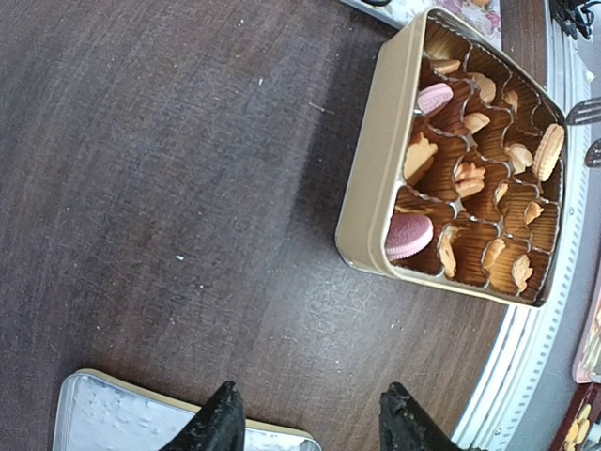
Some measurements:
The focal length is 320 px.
(1) The surface at (43, 294) and the surface at (322, 54): which of them is farther from the lens?
Solution: the surface at (322, 54)
(2) Tell me how far into the scene the surface at (130, 334) sits, measured from the camera.
Solution: 16.7 centimeters
(3) In this picture, how far from the camera is the surface at (331, 339)?
Solution: 20.8 centimeters
(4) Using depth, how far is the surface at (130, 334) from the surface at (43, 294)?
Solution: 6.4 centimeters
(5) What's the depth to the surface at (490, 96)?
Solution: 19.4 centimeters
(6) Tell me how far into the scene the surface at (289, 177) sits, measured from the camera.
Solution: 19.4 centimeters
